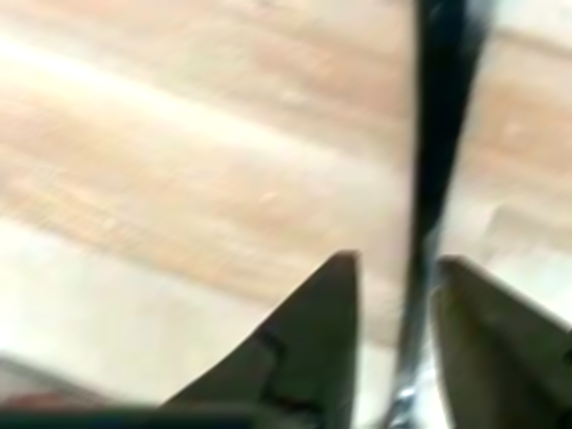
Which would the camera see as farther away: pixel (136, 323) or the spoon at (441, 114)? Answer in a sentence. Pixel (136, 323) is further away.
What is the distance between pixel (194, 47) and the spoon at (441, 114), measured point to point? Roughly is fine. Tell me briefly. About 2 inches, straight-line.
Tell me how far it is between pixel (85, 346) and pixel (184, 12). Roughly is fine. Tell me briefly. Straight line: 4 inches.
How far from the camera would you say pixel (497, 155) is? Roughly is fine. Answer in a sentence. I'd say 5 inches.
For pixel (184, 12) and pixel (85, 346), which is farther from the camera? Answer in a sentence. The more distant is pixel (85, 346).
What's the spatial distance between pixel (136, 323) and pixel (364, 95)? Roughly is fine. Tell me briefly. About 3 inches apart.
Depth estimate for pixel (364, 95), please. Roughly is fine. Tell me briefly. Approximately 5 inches.
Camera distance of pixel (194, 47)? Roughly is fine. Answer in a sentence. It's 5 inches away.
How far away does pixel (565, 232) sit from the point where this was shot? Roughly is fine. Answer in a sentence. Its depth is about 5 inches.
